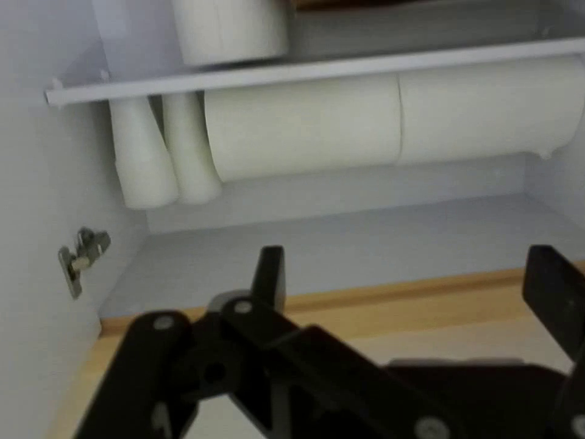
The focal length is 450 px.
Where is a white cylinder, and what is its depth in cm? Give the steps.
Position in the image: (142, 162)
Edges: (116, 158), (165, 145)
Apparent size = √((165 − 116)² + (158 − 145)²) = 51 px
True size ≈ 7.2 cm
Distance = focal length × true size ÷ apparent size = 450 × 7.2 ÷ 51 = 63.5 cm
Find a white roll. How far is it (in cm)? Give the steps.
Position in the image: (316, 125)
Edges: (209, 137), (400, 118)
Apparent size = √((400 − 209)² + (137 − 118)²) = 192 px
True size ≈ 27.8 cm
Distance = focal length × true size ÷ apparent size = 450 × 27.8 ÷ 192 = 65.2 cm
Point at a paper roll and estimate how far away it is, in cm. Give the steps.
Position in the image: (232, 31)
Edges: (177, 32), (287, 32)
Apparent size = 287 − 177 = 110 px
True size ≈ 15.1 cm
Distance = focal length × true size ÷ apparent size = 450 × 15.1 ÷ 110 = 61.8 cm
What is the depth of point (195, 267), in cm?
75.2
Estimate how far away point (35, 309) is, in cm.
50.8
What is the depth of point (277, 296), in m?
0.130
